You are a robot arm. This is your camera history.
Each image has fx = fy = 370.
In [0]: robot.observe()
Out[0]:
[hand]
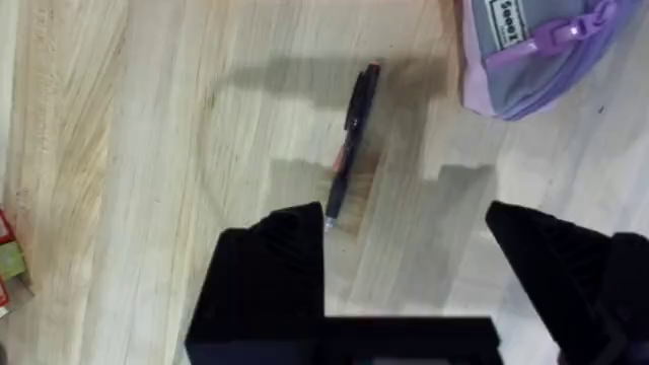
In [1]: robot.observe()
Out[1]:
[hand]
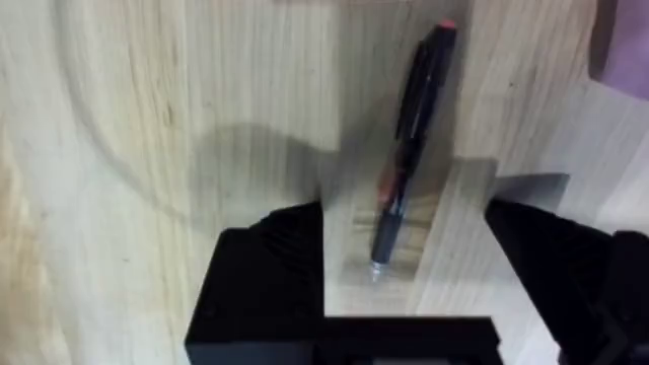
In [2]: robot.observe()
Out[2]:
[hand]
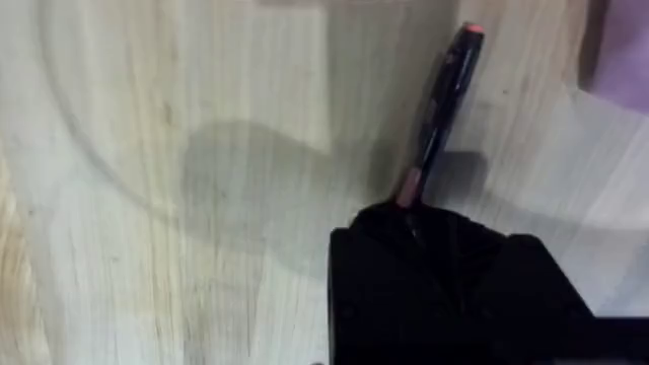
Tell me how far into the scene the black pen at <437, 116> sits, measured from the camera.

0.192 m.

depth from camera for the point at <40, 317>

0.242 m.

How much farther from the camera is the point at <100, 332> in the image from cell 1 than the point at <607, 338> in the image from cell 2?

0.152 m.

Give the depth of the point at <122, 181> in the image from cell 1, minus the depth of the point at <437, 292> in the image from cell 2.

0.077 m.

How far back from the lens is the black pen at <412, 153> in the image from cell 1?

0.187 m.

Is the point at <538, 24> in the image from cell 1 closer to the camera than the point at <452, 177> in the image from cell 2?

Yes.

